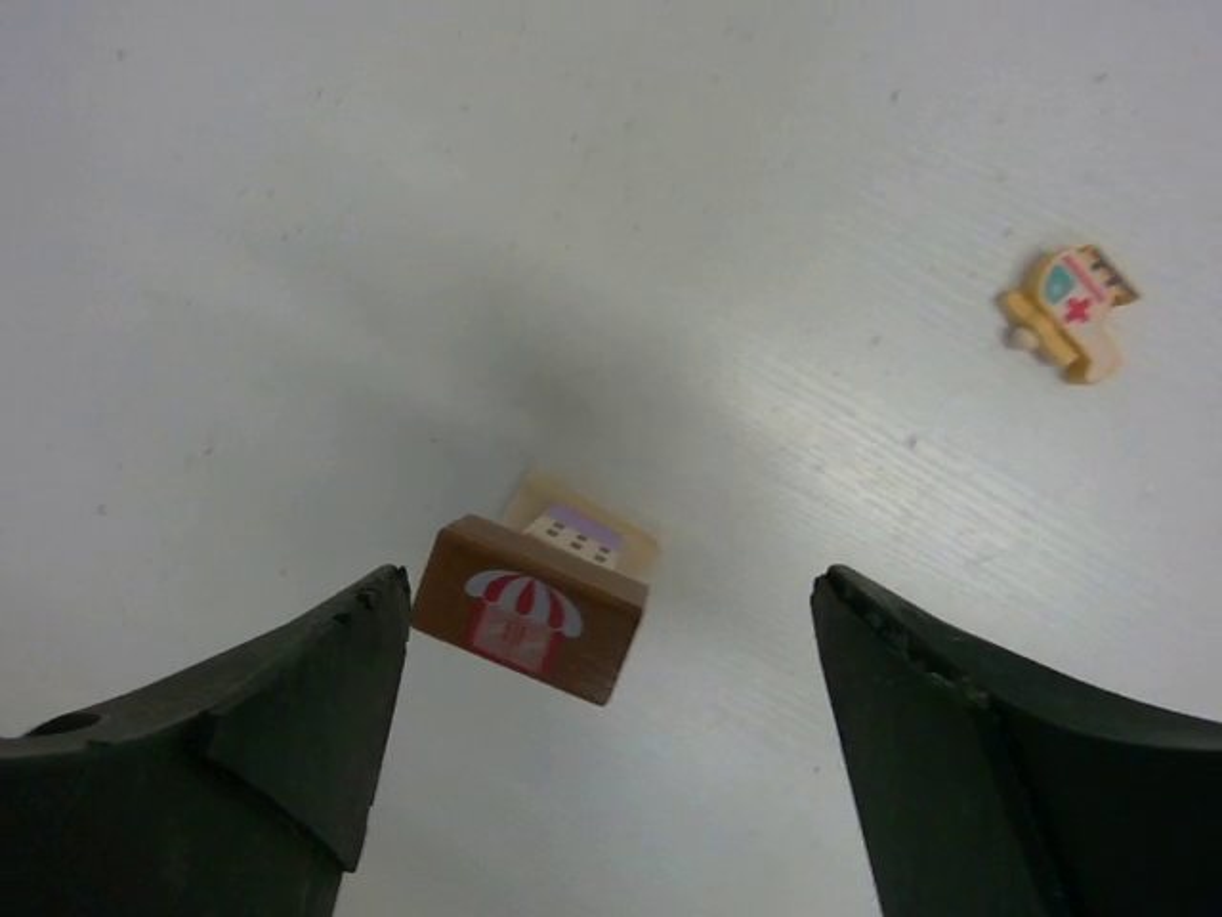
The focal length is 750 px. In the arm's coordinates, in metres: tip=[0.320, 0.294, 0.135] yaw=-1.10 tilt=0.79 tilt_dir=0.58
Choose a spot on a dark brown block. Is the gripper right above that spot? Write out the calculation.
Dark brown block: at (529, 614)
Going straight down, the gripper lands at: (657, 501)
Offset right in the image ~ -0.028 m
Offset up in the image ~ -0.019 m
Image right, in the arm's axes = (cos(yaw), sin(yaw)) = (cos(-1.10), sin(-1.10)) = (0.454, -0.891)
Image up, in the arm's axes = (-sin(yaw), cos(yaw)) = (0.891, 0.454)
Move = offset right * image right + offset up * image up = -0.028 * (0.454, -0.891) + (-0.019) * (0.891, 0.454) = (-0.030, 0.016) m
New position = tip + move = (0.320, 0.294) + (-0.030, 0.016) = (0.290, 0.310) m
Length of the move = sqrt((-0.030)**2 + 0.016**2) = 0.034 m
Lined up (within 0.02 m)? 0.034 >= 0.02, so no
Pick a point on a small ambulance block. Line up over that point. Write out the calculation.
Small ambulance block: at (1068, 310)
Going straight down, the gripper lands at: (657, 501)
Offset right in the image ~ 0.150 m
Offset up in the image ~ 0.070 m
Image right, in the arm's axes = (cos(yaw), sin(yaw)) = (cos(-1.10), sin(-1.10)) = (0.454, -0.891)
Image up, in the arm's axes = (-sin(yaw), cos(yaw)) = (0.891, 0.454)
Move = offset right * image right + offset up * image up = 0.150 * (0.454, -0.891) + 0.070 * (0.891, 0.454) = (0.130, -0.102) m
New position = tip + move = (0.320, 0.294) + (0.130, -0.102) = (0.450, 0.192) m
Length of the move = sqrt(0.130**2 + (-0.102)**2) = 0.165 m
Lined up before moving (within 0.02 m)? 0.165 >= 0.02, so no
